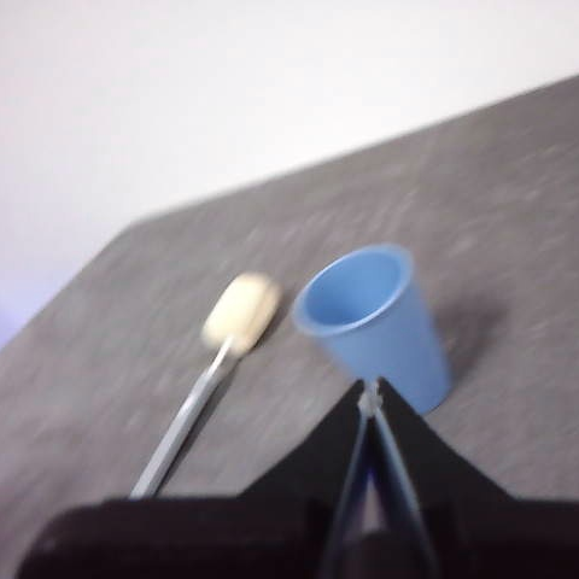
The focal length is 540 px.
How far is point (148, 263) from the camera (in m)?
0.856
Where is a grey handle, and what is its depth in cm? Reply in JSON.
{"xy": [205, 386], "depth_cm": 50.4}
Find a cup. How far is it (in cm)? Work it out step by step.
Location: (376, 338)
Opposite edges: (329, 351), (430, 317)
Apparent span = √((430 - 329)² + (351 - 317)²) = 107 px
Actual span ≈ 7.0 cm
Distance = focal length · actual span / apparent span = 540 · 7.0 / 107 = 35.3 cm
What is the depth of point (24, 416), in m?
0.646
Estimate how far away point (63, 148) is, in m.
0.990
